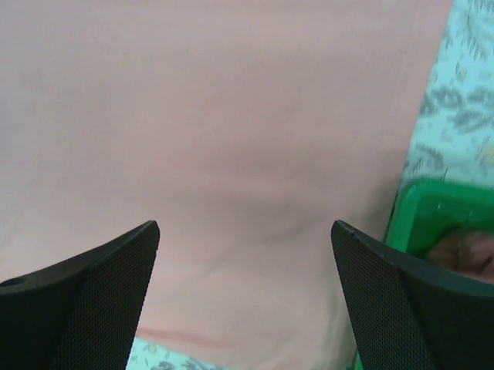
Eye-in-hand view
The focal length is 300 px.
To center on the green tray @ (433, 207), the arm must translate right.
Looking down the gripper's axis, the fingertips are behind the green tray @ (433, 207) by 7 cm.
